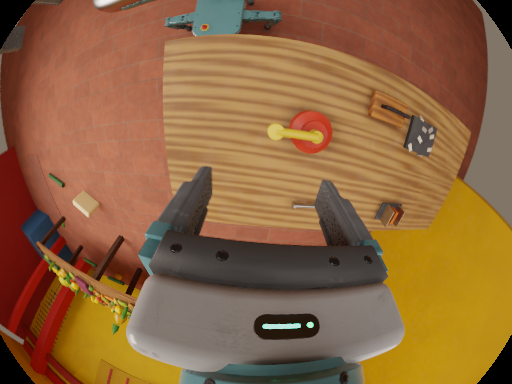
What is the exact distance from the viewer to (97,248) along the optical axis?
2284 mm

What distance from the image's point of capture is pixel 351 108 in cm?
40.1

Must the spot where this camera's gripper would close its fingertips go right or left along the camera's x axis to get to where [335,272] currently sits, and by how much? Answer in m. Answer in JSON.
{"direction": "right", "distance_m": 0.021}

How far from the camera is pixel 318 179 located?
1.717ft

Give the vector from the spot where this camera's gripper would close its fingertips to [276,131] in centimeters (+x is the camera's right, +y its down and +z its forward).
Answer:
(3.4, -12.3, 20.4)

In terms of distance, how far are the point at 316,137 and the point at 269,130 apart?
4.12 inches

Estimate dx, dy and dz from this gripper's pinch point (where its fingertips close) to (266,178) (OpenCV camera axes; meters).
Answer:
(0.022, -0.036, 0.374)

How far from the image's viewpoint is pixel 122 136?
48.76 inches

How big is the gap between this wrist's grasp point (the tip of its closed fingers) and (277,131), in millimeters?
241

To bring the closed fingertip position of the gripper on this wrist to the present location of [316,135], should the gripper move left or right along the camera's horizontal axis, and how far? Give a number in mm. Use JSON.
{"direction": "right", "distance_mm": 124}

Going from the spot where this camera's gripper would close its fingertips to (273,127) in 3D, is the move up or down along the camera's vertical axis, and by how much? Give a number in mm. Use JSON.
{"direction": "up", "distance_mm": 131}

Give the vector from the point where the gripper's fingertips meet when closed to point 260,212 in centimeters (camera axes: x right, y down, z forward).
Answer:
(0.6, 7.4, 44.3)

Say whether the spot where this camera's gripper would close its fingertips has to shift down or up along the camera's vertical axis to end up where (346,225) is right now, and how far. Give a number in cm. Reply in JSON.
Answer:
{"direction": "down", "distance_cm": 2.5}

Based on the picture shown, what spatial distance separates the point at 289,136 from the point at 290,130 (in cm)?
1.3

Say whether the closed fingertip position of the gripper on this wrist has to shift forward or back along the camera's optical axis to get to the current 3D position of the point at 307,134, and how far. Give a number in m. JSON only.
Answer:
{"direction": "forward", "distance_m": 0.205}

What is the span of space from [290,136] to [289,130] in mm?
13

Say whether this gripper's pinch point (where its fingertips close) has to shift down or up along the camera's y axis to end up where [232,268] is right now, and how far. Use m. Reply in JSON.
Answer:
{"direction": "down", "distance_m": 0.031}

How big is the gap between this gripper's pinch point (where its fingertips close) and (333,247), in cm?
9.3

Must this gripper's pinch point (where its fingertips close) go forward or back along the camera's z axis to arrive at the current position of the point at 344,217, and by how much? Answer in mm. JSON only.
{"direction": "back", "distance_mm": 50}

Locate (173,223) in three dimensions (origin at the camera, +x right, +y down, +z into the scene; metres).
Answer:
(-0.042, 0.016, 0.082)
